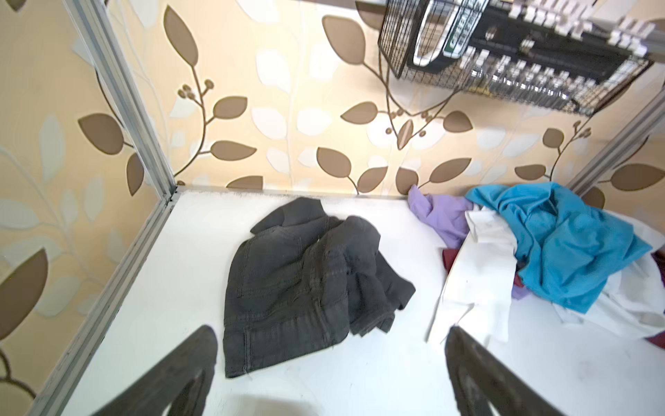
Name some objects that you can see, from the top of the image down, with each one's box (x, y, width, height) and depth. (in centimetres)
black wire basket: [378, 0, 274, 115]; 35.1 cm
teal cloth: [466, 183, 185, 130]; 48.1 cm
purple cloth: [408, 185, 65, 64]; 62.8 cm
black denim garment: [223, 198, 192, 180]; 38.1 cm
white cloth: [428, 209, 89, 136]; 48.1 cm
dark red cloth: [442, 249, 82, 39]; 54.3 cm
purple cloth: [511, 285, 20, 15]; 49.3 cm

